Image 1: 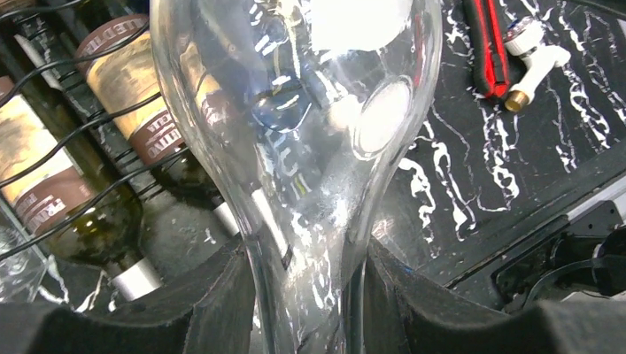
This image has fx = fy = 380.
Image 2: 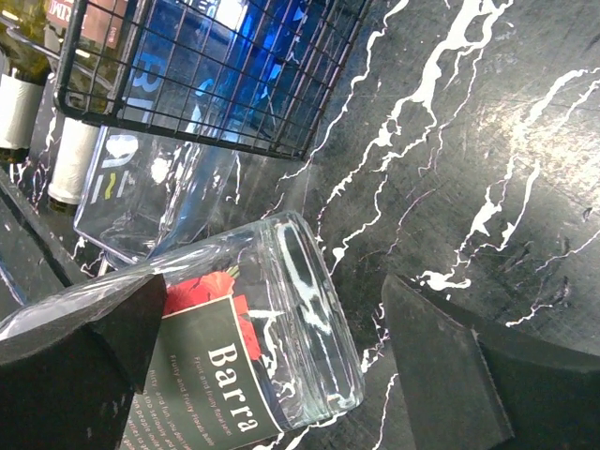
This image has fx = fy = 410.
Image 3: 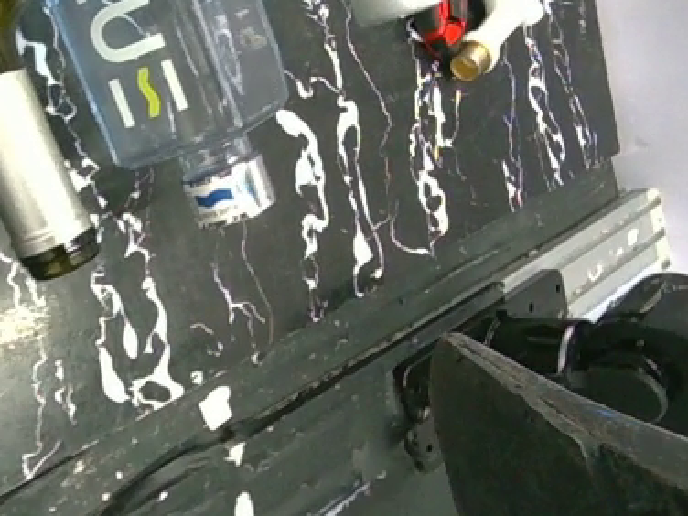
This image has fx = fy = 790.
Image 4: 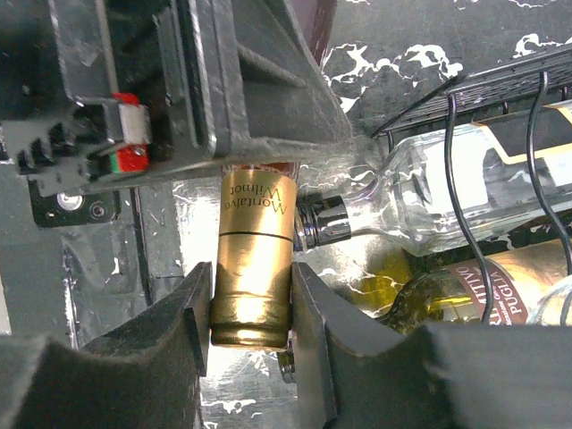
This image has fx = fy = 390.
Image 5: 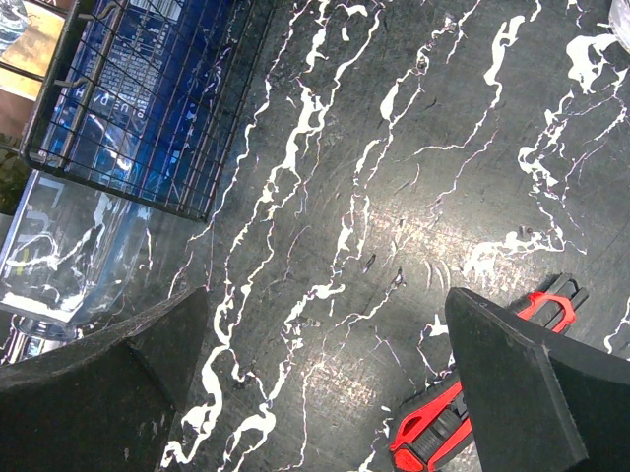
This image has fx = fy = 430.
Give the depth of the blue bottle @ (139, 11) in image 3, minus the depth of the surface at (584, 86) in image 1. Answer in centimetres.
-22.1 centimeters
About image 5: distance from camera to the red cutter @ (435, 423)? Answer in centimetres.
24.9 centimeters
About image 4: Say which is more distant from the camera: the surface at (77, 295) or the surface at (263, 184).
the surface at (77, 295)
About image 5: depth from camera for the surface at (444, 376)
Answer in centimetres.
26.8 centimeters
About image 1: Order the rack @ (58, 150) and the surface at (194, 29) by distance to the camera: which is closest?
the surface at (194, 29)
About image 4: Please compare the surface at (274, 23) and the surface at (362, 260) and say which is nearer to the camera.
the surface at (274, 23)
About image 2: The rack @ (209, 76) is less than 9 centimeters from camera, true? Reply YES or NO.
NO
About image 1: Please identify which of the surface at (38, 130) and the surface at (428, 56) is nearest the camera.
the surface at (428, 56)
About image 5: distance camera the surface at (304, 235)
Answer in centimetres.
30.3 centimeters
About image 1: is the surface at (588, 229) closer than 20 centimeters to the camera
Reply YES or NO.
NO
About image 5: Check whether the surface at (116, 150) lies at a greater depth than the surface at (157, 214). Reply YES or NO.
NO
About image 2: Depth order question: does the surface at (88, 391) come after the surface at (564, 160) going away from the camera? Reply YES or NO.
NO
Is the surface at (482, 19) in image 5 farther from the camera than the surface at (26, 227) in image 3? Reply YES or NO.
YES
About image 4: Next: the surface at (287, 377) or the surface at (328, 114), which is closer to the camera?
the surface at (328, 114)
